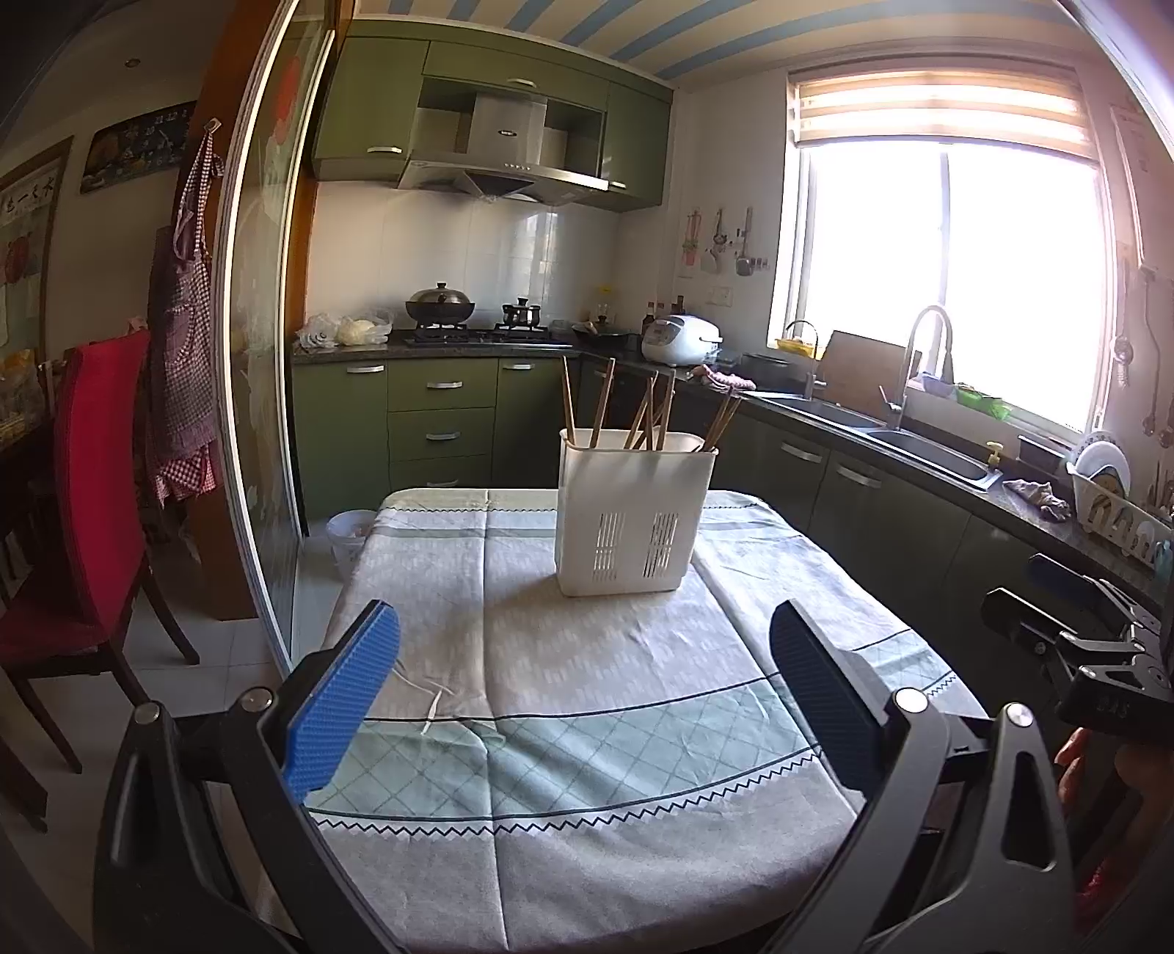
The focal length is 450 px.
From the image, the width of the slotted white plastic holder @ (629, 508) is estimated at 14.0 centimetres.
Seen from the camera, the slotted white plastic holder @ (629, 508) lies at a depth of 41.3 centimetres.
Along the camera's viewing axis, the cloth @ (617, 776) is 25.3 centimetres out.
